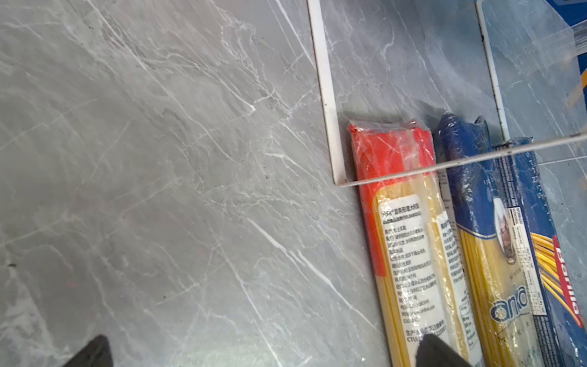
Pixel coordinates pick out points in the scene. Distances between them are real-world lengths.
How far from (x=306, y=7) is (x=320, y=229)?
6.30 inches

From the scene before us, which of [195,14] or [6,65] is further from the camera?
[195,14]

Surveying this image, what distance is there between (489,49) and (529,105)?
0.112 m

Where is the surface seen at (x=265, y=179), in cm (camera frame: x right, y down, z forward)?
(-1.9, -0.3, 20.1)

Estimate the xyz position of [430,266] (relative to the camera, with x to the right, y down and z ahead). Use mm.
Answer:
(96, 55, 234)

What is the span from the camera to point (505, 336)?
28.5 centimetres

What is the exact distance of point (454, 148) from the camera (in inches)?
11.43

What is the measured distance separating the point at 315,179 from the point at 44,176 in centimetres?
15.7

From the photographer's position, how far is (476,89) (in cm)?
38.6

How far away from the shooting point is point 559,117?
0.532 metres

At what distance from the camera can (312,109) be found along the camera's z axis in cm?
23.3

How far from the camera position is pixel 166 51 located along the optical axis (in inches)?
6.84

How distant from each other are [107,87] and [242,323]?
14.1 centimetres

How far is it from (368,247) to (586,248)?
1.539 feet

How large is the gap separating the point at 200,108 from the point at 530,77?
20.35 inches

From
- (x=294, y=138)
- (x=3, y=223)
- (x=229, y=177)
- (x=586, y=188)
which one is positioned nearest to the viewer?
(x=3, y=223)

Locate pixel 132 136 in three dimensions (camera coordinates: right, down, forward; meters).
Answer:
(-0.085, -0.023, 0.157)

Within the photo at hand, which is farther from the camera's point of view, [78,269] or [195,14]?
[195,14]

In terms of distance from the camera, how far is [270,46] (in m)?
0.218

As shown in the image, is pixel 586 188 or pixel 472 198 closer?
pixel 472 198

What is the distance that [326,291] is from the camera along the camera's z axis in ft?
0.713

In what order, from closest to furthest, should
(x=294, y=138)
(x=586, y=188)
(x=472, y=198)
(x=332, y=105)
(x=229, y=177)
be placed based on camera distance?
1. (x=229, y=177)
2. (x=294, y=138)
3. (x=332, y=105)
4. (x=472, y=198)
5. (x=586, y=188)

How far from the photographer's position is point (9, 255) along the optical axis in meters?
0.123
